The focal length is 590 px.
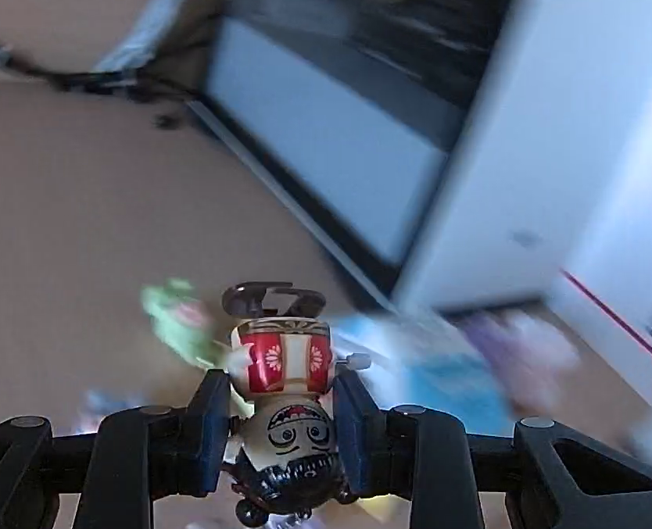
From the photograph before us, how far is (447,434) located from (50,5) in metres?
0.58

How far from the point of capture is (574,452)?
0.283 ft

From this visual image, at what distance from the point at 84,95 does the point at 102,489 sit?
57.1 cm

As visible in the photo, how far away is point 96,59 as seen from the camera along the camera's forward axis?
1.832 feet

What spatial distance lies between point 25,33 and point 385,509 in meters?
0.54

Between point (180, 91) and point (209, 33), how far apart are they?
7.2 centimetres

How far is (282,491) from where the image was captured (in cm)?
13.5

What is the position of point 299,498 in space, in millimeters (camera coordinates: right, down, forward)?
(-6, 57, 136)

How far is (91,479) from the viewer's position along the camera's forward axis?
75mm

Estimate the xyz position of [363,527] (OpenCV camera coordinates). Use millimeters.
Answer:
(19, 124, 256)

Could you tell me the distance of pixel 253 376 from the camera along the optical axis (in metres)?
0.14

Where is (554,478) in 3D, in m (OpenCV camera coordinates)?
(0.033, 0.031, 0.076)

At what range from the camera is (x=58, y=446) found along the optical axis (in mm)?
88

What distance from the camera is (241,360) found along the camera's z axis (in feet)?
0.47

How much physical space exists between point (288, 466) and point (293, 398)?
0.02m

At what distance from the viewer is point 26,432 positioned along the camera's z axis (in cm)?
8.6

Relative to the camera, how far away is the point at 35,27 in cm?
50.8
